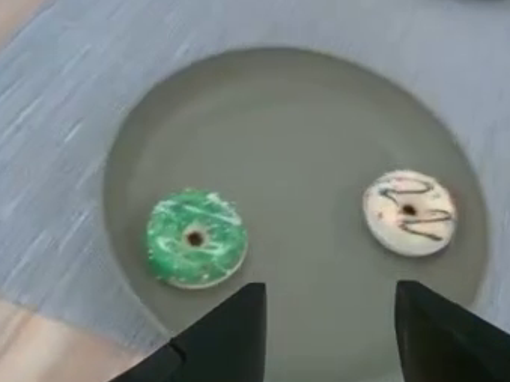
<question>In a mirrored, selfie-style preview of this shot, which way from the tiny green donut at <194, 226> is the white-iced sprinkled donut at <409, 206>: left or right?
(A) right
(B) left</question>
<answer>B</answer>
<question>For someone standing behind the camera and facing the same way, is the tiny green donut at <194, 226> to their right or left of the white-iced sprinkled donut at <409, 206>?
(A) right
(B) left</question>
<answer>B</answer>
